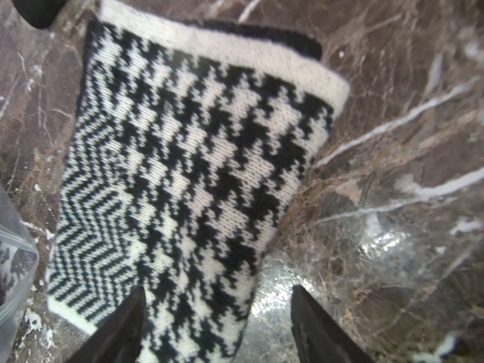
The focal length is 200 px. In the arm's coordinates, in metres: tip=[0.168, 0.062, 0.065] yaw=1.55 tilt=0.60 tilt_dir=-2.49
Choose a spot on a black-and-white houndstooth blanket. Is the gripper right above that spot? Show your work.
Black-and-white houndstooth blanket: pixel (180, 157)
Spot straight below the gripper: (228, 284)
Offset right in the image ≈ -0.033 m
Offset up in the image ≈ 0.064 m
Image right, in the arm's axes = (cos(yaw), sin(yaw)) = (cos(1.55), sin(1.55)) = (0.021, 1.000)
Image up, in the arm's axes = (-sin(yaw), cos(yaw)) = (-1.000, 0.021)
Move = offset right · image right + offset up · image up = -0.033 · (0.021, 1.000) + 0.064 · (-1.000, 0.021) = (-0.065, -0.032) m
Goal = tip + move = (0.168, 0.062) + (-0.065, -0.032) = (0.103, 0.030) m
Length of the move = √((-0.065)² + (-0.032)²) = 0.072 m
Lined up (within 0.02 m)? 0.072 ≥ 0.02, so no
